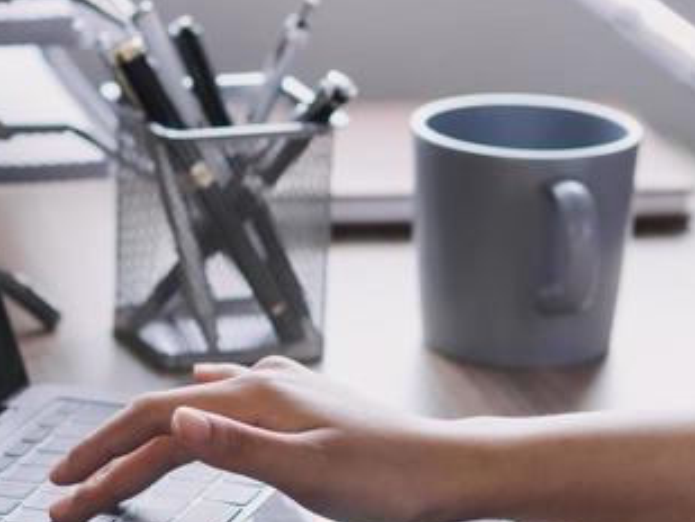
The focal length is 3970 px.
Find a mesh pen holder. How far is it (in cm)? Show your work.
Pixel: (221, 241)
Edges: (208, 358), (223, 84)
Size in the image = sqrt((223 - 208)**2 + (358 - 84)**2) = 274 px
Actual size ~ 10.6 cm
Distance = focal length * actual size / size in the image = 3970 * 10.6 / 274 = 153.6 cm
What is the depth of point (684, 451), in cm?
135.3
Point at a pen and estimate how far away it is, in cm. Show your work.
Pixel: (212, 194)
Edges: (120, 43), (289, 336)
Size in the image = sqrt((289 - 120)**2 + (336 - 43)**2) = 338 px
Actual size ~ 12.9 cm
Distance = focal length * actual size / size in the image = 3970 * 12.9 / 338 = 151.5 cm
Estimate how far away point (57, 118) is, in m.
1.591
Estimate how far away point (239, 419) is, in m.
1.347
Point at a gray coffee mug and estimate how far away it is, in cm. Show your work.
Pixel: (520, 226)
Edges: (516, 367), (525, 95)
Size in the image = sqrt((525 - 516)**2 + (367 - 95)**2) = 272 px
Actual size ~ 10.6 cm
Distance = focal length * actual size / size in the image = 3970 * 10.6 / 272 = 154.7 cm
